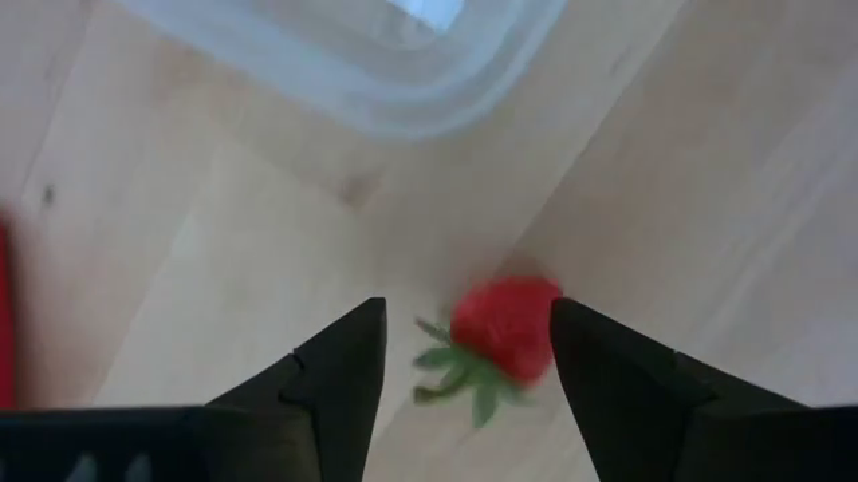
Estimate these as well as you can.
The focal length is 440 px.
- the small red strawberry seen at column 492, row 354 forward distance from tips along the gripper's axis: 2 cm.
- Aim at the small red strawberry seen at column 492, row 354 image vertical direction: Down.
